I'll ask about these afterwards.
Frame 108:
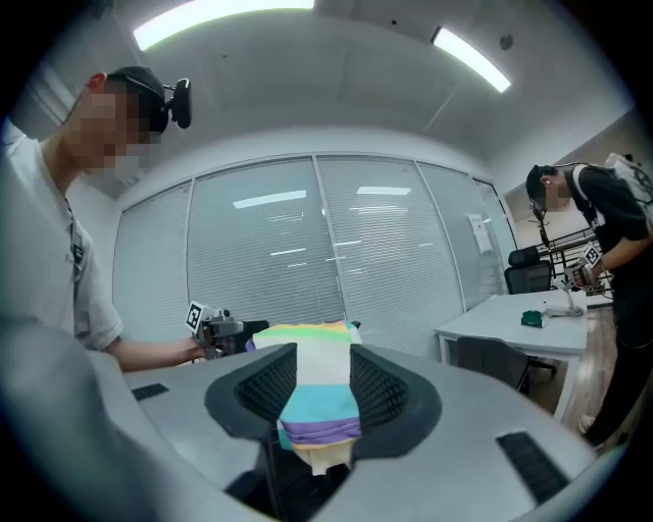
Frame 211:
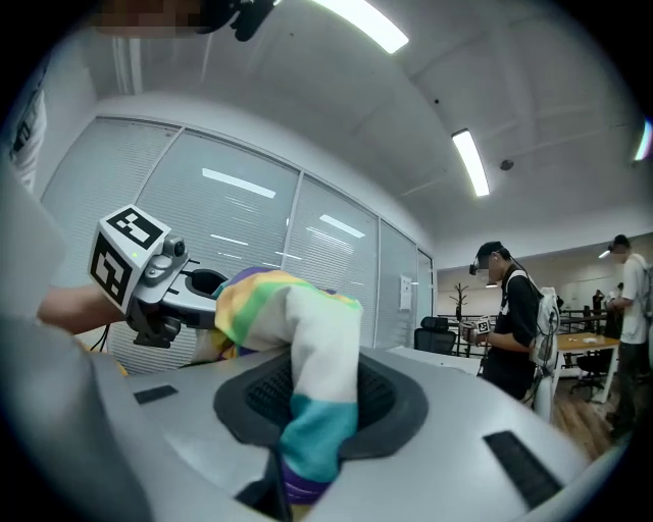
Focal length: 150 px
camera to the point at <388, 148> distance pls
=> Roughly 1908 mm.
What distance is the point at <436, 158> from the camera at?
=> 1877 mm, roughly.
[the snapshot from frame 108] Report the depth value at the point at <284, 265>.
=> It's about 972 mm away.
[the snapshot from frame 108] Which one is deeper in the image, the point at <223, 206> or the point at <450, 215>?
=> The point at <450, 215> sits farther back.
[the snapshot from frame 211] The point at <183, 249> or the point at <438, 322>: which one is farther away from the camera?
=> The point at <438, 322>, by depth.
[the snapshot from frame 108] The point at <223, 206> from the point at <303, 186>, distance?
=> They're about 625 mm apart.
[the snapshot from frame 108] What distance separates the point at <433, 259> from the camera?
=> That's 1131 mm.
